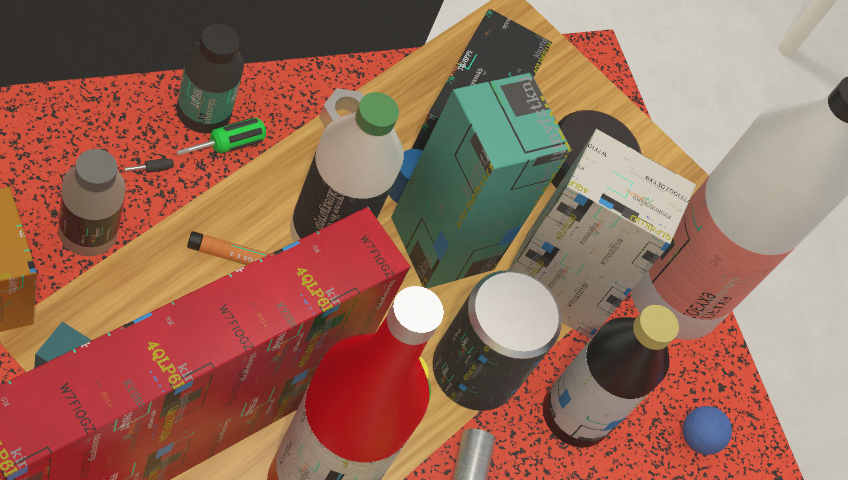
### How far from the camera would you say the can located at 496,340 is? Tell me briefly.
Depth: 41.7 inches.

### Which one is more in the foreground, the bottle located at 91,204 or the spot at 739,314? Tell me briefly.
It's the bottle located at 91,204.

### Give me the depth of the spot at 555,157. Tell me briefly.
I'd estimate 41.7 inches.

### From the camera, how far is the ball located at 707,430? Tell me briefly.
About 45.5 inches from the camera.

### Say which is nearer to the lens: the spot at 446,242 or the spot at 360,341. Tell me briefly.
The spot at 360,341.

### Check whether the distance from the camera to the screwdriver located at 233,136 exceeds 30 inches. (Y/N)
Y.

